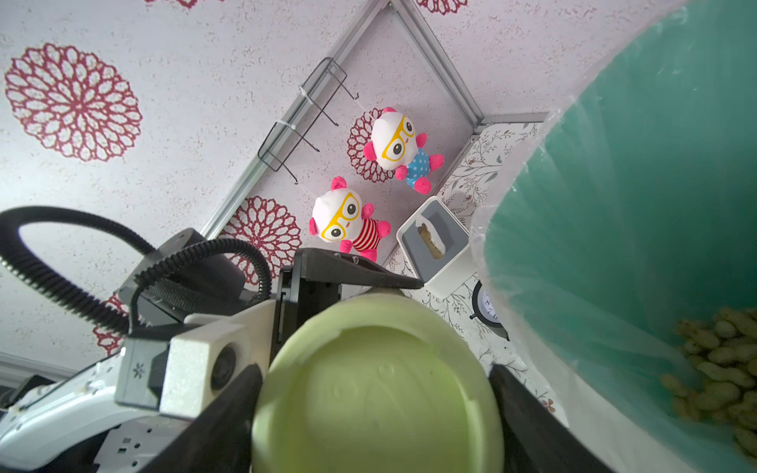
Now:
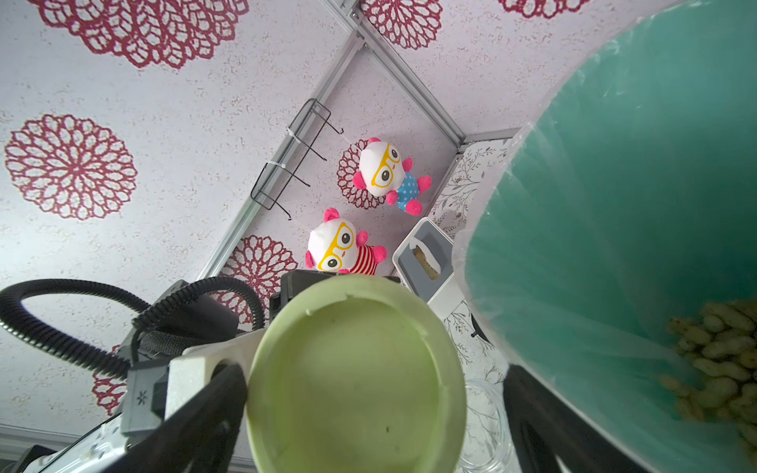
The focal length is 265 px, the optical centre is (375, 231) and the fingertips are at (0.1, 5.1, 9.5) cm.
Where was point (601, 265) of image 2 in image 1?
[621, 258]
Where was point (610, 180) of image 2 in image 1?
[646, 170]
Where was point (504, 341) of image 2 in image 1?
[522, 320]
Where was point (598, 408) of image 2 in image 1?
[622, 396]
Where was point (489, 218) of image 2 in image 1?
[515, 196]
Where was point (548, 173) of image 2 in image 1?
[582, 154]
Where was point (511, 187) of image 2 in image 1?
[542, 165]
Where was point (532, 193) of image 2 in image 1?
[563, 175]
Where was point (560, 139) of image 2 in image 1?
[601, 118]
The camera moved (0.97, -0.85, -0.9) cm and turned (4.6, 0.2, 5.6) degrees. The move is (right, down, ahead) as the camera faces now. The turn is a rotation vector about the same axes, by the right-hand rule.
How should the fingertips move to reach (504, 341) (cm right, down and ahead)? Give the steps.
In image 1: (522, 320)
Lens distortion: small
With the camera's turn undone = (522, 320) rotated by (-4.6, -0.2, -5.6) degrees = (534, 329)
Disparity in x = 534 - 504 = 30 px
Pixels from centre = 534 - 375 = 159 px
Depth = (focal length · move right - pixels from centre · move ahead) / disparity = (265 · 0.97 - 159 · (-0.9)) / 30 = (257.05 - (-143.1)) / 30 = 400.15 / 30 = 13.3 cm
Right of the camera ≈ 6.5 cm
Down from the camera ≈ 5.1 cm
Offset = (right, down, depth) - fingertips = (6.5, 5.1, 13.3) - (0.1, 5.1, 9.5) = (6.4, 0.0, 3.8) cm
If I closed now, would that point be between the fingertips? no
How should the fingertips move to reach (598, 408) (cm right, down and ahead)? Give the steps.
In image 1: (622, 396)
Lens distortion: small
With the camera's turn undone = (622, 396) rotated by (-4.6, -0.2, -5.6) degrees = (650, 400)
Disparity in x = 650 - 598 = 52 px
Pixels from centre = 650 - 375 = 275 px
Depth = (focal length · move right - pixels from centre · move ahead) / disparity = (265 · 0.97 - 275 · (-0.9)) / 52 = (257.05 - (-247.5)) / 52 = 504.55 / 52 = 9.7 cm
Right of the camera ≈ 8.2 cm
Down from the camera ≈ 6.1 cm
Offset = (right, down, depth) - fingertips = (8.2, 6.1, 9.7) - (0.1, 5.1, 9.5) = (8.1, 1.0, 0.2) cm
If I closed now, would that point be between the fingertips? no
